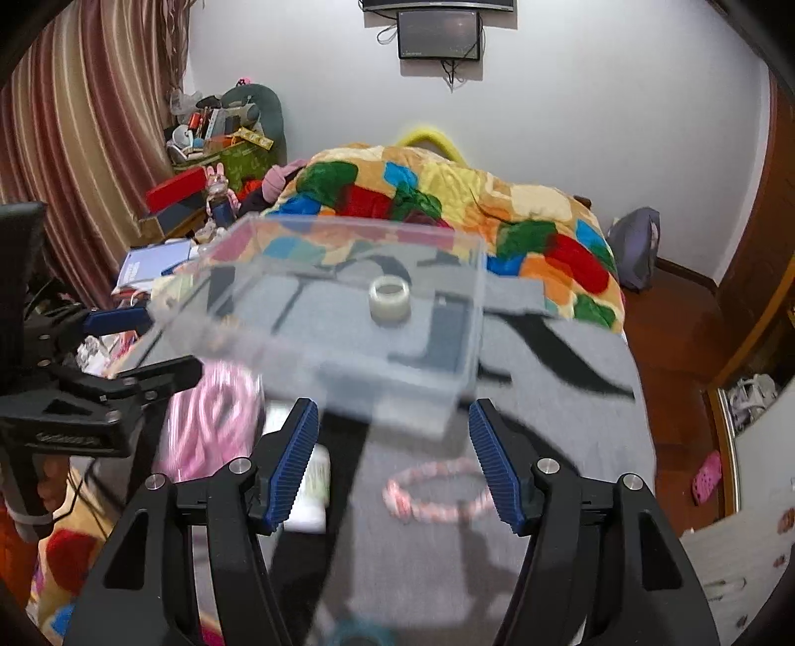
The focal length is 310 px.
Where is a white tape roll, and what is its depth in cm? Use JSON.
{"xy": [390, 299], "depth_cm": 26.6}
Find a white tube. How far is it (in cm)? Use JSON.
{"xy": [316, 485], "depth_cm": 15.7}
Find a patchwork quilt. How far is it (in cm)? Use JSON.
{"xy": [447, 199], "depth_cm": 75.9}
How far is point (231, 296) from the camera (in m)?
0.301
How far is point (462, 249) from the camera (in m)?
0.263
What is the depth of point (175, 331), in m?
0.211
